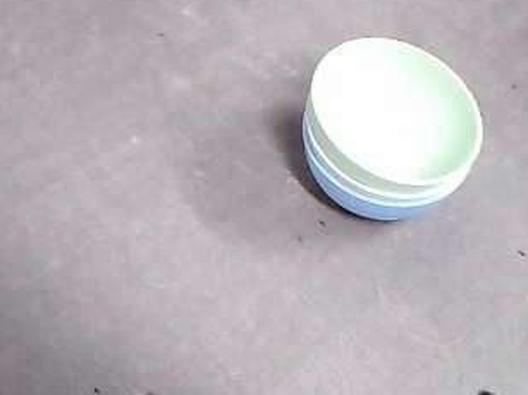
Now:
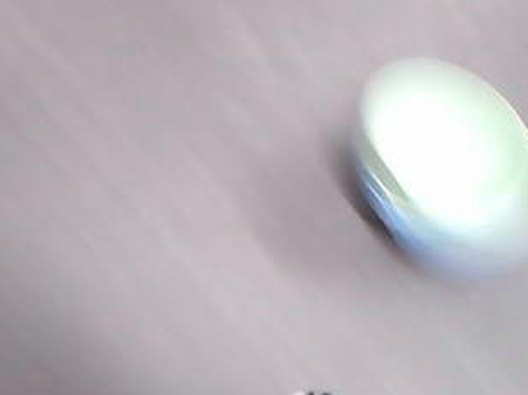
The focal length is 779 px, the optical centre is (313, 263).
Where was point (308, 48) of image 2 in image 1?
[251, 12]
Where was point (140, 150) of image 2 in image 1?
[66, 114]
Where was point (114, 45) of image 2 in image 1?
out of view
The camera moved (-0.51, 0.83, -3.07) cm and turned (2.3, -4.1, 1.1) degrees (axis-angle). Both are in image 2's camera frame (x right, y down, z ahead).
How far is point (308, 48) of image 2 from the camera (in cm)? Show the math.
Same point in image 1: (251, 12)
Lens distortion: small
Without the rotation = (251, 12) rotated by (-2.3, 4.1, -1.1) degrees = (303, 48)
Parallax in x = 303 - 308 = -5 px, too small to triangulate
Depth: about 81.1 cm
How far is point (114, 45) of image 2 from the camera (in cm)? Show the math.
Same point in image 1: out of view, so can't triangulate
Depth: about 78.8 cm
